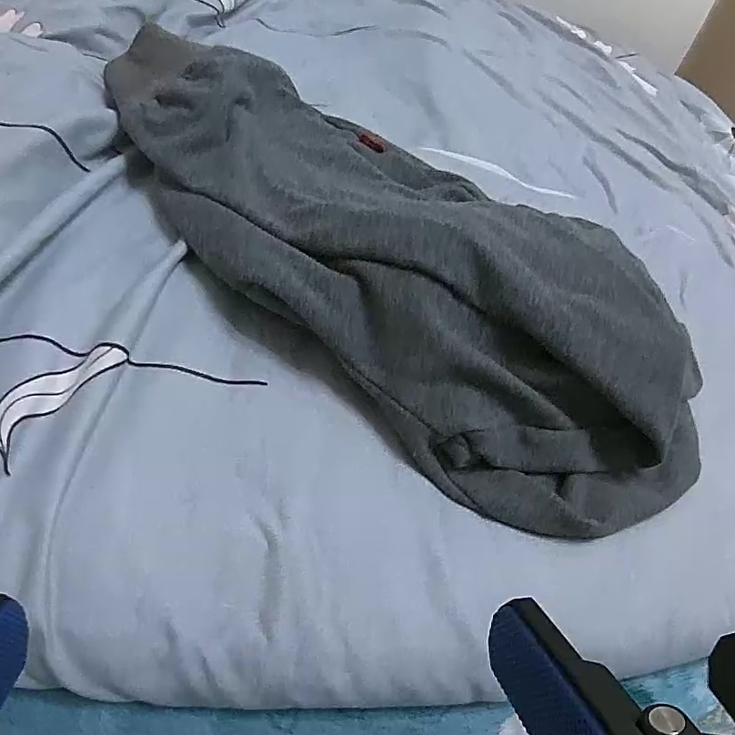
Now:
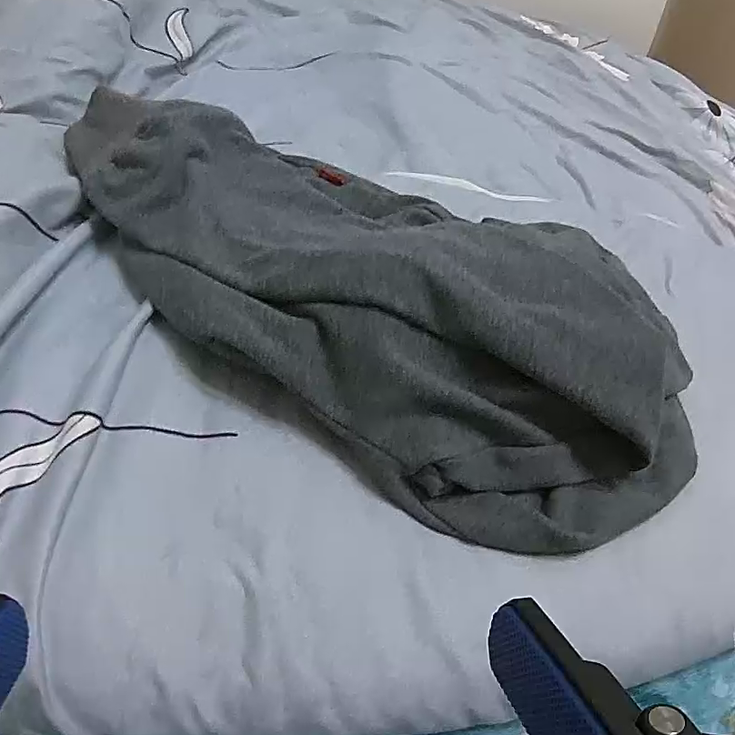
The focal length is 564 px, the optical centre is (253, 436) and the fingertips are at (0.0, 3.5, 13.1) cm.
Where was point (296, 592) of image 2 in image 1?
[316, 550]
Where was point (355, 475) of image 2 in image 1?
[382, 437]
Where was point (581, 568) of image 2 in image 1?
[586, 558]
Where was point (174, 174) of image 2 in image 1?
[218, 118]
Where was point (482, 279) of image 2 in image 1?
[524, 260]
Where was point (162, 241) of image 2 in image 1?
[202, 183]
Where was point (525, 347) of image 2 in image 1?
[561, 331]
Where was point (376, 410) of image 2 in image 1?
[412, 374]
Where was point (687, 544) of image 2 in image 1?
[684, 546]
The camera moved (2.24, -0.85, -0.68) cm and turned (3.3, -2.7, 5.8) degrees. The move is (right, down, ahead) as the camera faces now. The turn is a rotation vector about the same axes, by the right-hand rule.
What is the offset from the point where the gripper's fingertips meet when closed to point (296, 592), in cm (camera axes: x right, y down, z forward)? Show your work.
Same point in image 1: (316, 550)
Lens distortion: small
With the camera's turn undone = (316, 550) rotated by (-3.3, 2.7, -5.8) degrees = (357, 577)
Shift in x = 357 - 296 = 61 px
Pixels from centre = 357 - 253 = 104 px
Depth = (focal length * move right - pixels from centre * move ahead) / shift = (564 * 2.24 - 104 * (-0.68)) / 61 = (1263.36 - (-70.72)) / 61 = 1334.08 / 61 = 21.9 cm
Right of the camera ≈ 1.7 cm
Down from the camera ≈ 6.2 cm
From the fingertips = (right, down, depth) - fingertips = (1.7, 6.2, 21.9) - (0.0, 3.5, 13.1) = (1.7, 2.7, 8.8) cm
Would closing now pinch that exact spot? no
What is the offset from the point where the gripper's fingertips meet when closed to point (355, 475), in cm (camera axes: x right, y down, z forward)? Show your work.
Same point in image 1: (382, 437)
Lens distortion: small
With the camera's turn undone = (382, 437) rotated by (-3.3, 2.7, -5.8) degrees = (411, 455)
Shift in x = 411 - 355 = 56 px
Pixels from centre = 411 - 253 = 158 px
Depth = (focal length * move right - pixels from centre * move ahead) / shift = (564 * 2.24 - 158 * (-0.68)) / 56 = (1263.36 - (-107.44)) / 56 = 1370.8 / 56 = 24.5 cm
Right of the camera = (x - centre x) * depth / focal length = (355 - 253) * 24.5 / 564 = 4.4 cm
Down from the camera = (y - centre y) * depth / focal length = (475 - 436) * 24.5 / 564 = 1.7 cm
From the fingertips = (right, down, depth) - fingertips = (4.4, 1.7, 24.5) - (0.0, 3.5, 13.1) = (4.4, -1.8, 11.4) cm
Would closing now pinch that exact spot? no
